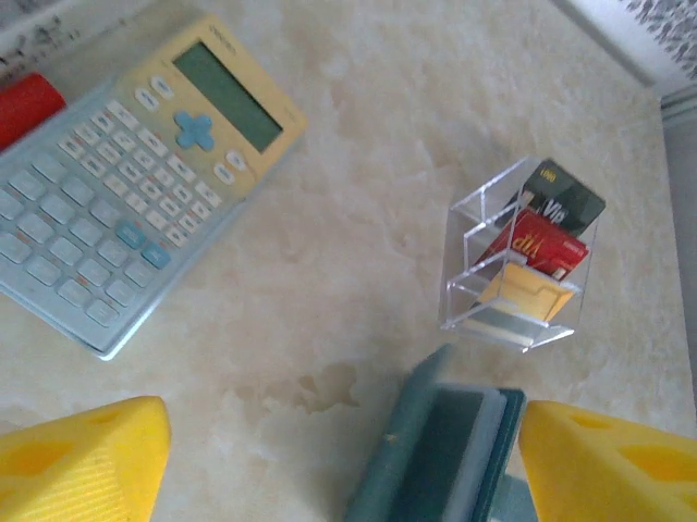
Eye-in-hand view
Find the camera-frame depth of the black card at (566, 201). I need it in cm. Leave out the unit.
31.2
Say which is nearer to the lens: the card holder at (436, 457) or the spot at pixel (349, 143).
card holder at (436, 457)
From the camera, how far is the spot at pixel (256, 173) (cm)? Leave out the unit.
22.0
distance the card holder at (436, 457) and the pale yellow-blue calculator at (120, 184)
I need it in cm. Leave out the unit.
19.3
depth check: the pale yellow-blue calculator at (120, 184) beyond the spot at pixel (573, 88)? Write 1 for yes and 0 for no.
0
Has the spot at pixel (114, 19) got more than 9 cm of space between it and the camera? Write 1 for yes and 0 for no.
1
